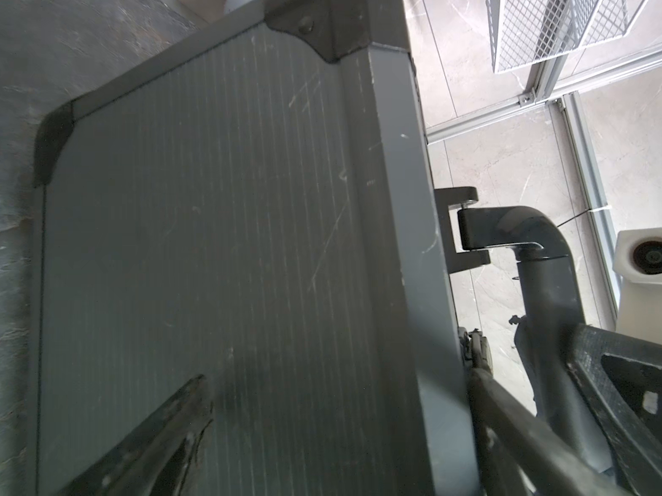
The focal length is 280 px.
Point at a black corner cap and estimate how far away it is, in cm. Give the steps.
Pixel: (55, 130)
Endpoints: (34, 177), (67, 102)
Size in the image = sqrt((67 - 34)**2 + (177 - 102)**2) = 82 px
Actual size ~ 4.6 cm
Depth = focal length * actual size / size in the image = 280 * 4.6 / 82 = 15.7 cm
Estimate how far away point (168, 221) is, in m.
0.12
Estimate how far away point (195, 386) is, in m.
0.09
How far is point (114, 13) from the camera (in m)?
0.23
